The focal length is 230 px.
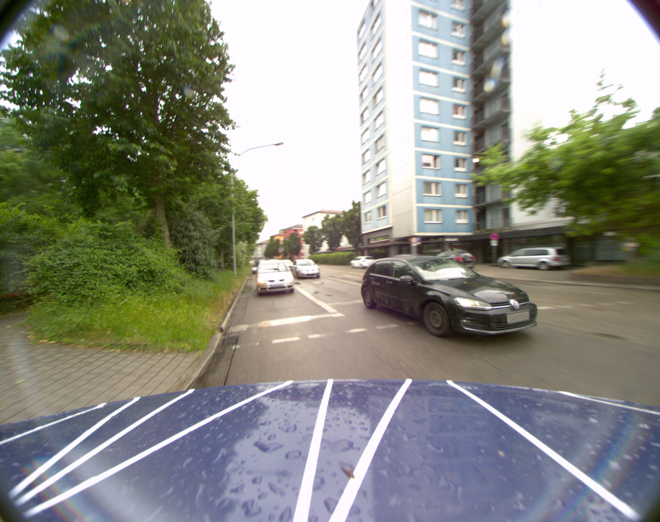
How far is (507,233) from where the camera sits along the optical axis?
66.1ft

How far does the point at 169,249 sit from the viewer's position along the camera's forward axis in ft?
24.3

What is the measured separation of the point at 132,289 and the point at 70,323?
131 centimetres

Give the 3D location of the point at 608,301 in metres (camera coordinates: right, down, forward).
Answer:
(8.50, 1.15, 7.11)

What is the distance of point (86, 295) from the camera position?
4683mm

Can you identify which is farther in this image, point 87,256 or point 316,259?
point 316,259

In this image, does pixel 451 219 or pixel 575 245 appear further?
pixel 451 219

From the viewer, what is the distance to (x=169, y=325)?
464 centimetres

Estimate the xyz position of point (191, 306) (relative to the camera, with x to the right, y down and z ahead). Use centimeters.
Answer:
(-393, 119, 650)

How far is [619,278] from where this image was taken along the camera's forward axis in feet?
33.0

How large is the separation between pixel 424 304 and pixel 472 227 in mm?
25056

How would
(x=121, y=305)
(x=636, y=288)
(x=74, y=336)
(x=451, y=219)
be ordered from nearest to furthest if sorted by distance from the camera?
(x=74, y=336), (x=121, y=305), (x=636, y=288), (x=451, y=219)

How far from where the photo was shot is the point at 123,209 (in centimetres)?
1839

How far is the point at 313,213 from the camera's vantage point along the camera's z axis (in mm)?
72593

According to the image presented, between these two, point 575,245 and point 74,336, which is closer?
point 74,336

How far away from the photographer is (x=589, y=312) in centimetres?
577

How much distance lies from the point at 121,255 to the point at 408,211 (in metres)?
22.6

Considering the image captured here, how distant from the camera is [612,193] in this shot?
10.1 m

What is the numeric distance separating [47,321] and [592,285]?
1827 centimetres

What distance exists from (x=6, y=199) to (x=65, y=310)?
21388mm

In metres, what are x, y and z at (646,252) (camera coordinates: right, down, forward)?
(13.53, -0.48, 9.96)

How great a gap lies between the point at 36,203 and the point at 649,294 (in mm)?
33230

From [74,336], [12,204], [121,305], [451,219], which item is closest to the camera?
[74,336]
